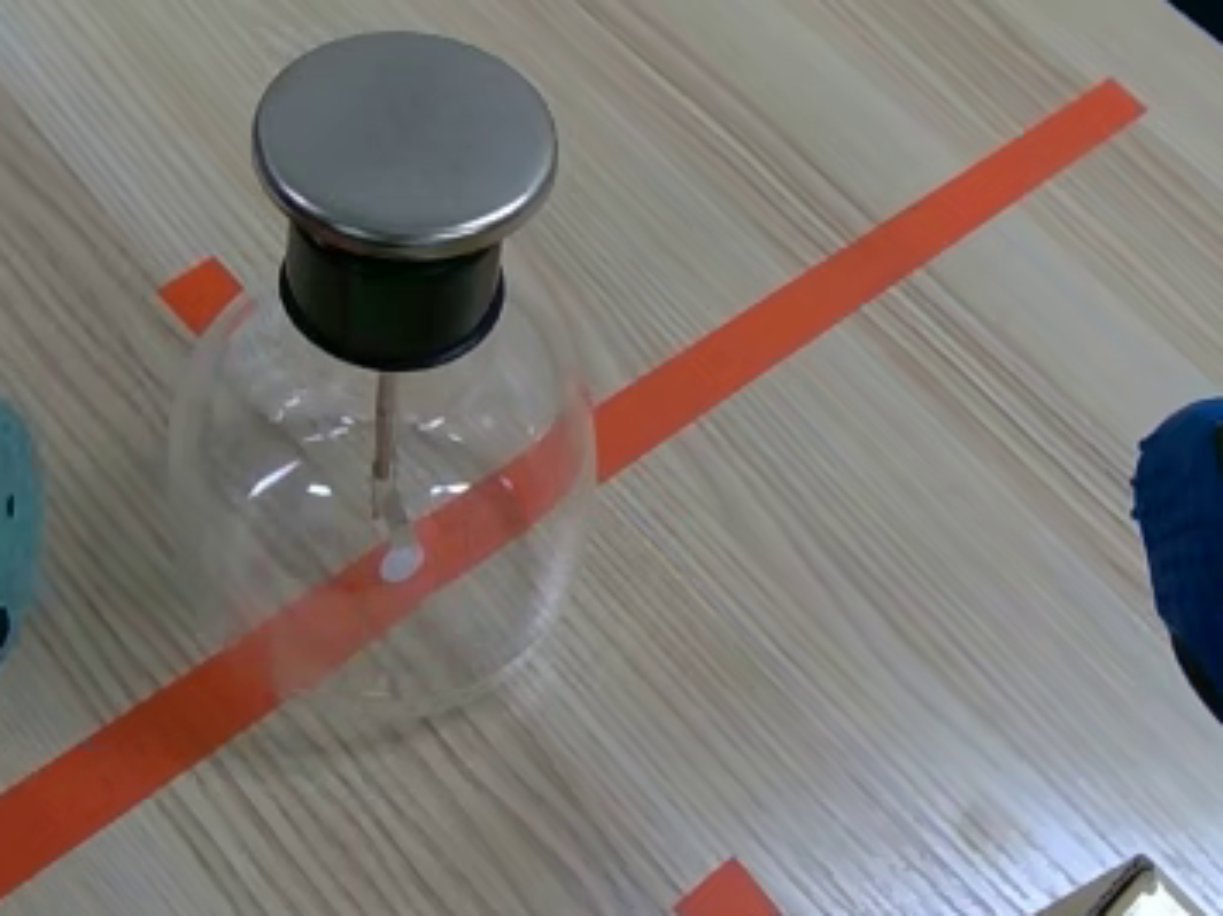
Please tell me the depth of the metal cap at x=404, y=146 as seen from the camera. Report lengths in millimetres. It's roughly 220 millimetres from the lens.
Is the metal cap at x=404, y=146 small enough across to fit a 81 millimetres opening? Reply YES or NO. YES
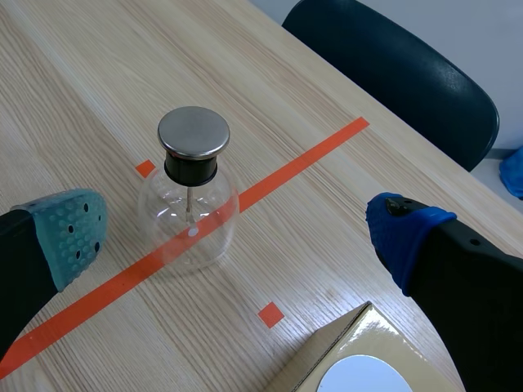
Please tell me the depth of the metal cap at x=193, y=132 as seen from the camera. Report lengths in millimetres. It's roughly 220 millimetres from the lens.
